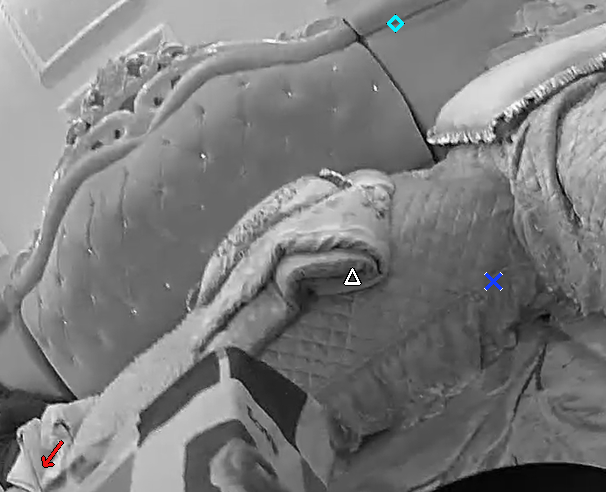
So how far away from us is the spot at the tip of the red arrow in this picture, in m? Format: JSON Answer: {"answer_m": 1.39}
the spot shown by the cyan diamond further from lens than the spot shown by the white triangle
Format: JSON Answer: {"answer": true}
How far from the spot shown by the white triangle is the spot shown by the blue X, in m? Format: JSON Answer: {"answer_m": 0.31}
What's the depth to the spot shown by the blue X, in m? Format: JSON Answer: {"answer_m": 1.10}
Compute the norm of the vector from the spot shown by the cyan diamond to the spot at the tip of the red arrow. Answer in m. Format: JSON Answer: {"answer_m": 1.75}
